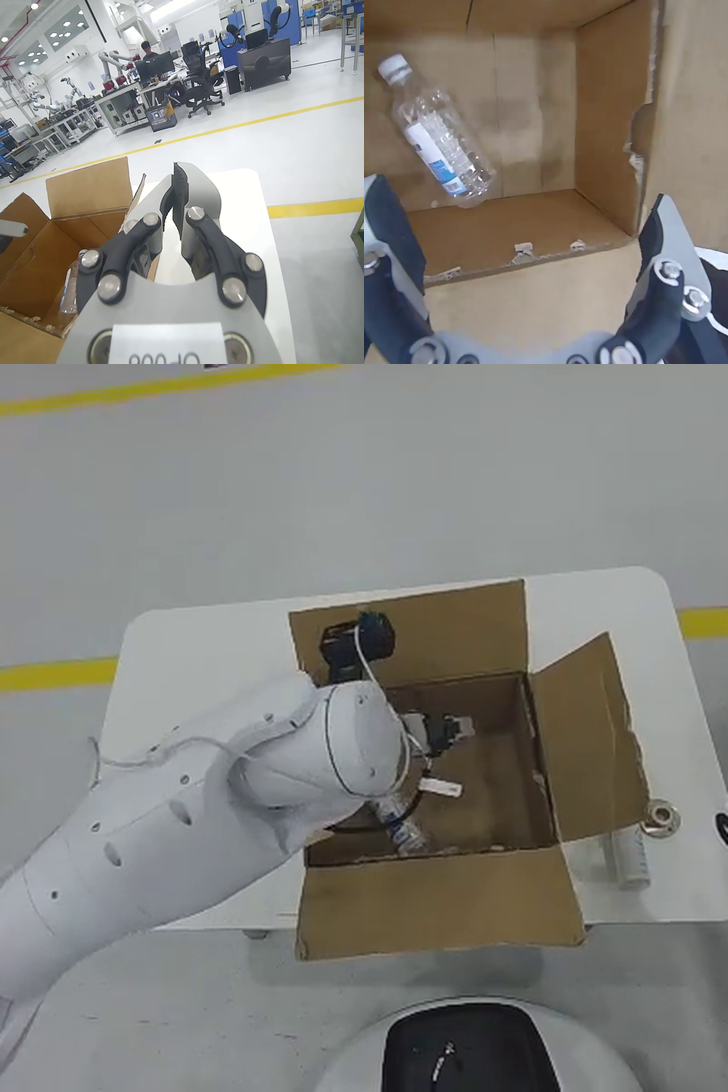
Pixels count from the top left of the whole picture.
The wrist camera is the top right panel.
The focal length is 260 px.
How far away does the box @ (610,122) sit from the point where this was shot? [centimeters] 30.0
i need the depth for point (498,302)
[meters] 0.227
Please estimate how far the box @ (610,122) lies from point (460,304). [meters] 0.241
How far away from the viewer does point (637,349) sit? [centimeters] 6.2
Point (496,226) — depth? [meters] 0.303
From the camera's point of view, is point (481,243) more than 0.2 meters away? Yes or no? Yes
